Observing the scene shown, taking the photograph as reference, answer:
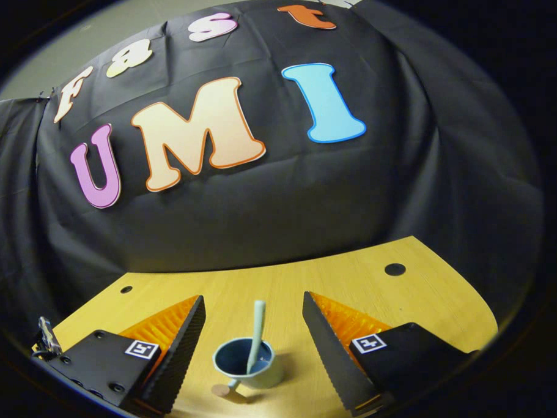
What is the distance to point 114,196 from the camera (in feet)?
1.483

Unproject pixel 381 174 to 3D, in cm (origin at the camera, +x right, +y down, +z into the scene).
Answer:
(29.1, -10.9, 49.1)

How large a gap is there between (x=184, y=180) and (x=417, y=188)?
27.36 inches

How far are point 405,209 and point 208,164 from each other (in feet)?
1.954

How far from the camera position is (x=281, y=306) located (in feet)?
1.206

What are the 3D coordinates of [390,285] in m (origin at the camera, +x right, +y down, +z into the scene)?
(0.251, 0.183, 0.347)

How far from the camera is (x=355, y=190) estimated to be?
50.0 centimetres

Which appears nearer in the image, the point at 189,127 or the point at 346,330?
the point at 346,330

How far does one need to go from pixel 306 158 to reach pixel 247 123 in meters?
0.179

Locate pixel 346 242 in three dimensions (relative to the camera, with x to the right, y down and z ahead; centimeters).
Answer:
(20.4, 11.0, 54.6)

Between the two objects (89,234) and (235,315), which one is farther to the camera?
(89,234)

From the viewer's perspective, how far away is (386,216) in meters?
0.529

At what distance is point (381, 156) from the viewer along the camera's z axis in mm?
477

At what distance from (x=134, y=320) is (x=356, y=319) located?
52.7cm

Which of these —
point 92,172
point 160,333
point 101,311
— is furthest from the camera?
point 92,172

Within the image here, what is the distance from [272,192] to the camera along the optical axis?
1.618ft

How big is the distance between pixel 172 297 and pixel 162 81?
741 millimetres

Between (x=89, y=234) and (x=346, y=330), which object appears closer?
(x=346, y=330)

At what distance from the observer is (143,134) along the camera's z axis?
0.424m

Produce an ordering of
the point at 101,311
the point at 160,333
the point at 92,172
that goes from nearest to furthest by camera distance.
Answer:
the point at 160,333
the point at 101,311
the point at 92,172

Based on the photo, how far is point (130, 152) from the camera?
437mm

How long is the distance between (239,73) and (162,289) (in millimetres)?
767

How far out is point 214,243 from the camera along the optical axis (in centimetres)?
53.3
